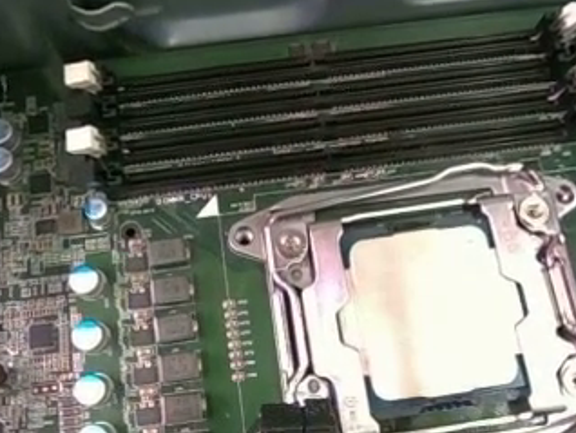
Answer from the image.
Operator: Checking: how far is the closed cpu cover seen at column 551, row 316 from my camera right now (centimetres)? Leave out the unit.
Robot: 19.8
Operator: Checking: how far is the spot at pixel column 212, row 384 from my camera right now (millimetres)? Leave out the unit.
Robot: 196
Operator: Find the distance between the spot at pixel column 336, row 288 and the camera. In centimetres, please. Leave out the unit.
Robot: 19.7
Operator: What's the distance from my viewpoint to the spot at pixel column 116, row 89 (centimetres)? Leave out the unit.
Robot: 21.0
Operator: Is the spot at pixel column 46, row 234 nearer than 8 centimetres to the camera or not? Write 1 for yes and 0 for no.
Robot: 0
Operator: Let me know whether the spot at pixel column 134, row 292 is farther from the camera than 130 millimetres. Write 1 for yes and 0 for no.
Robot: 1
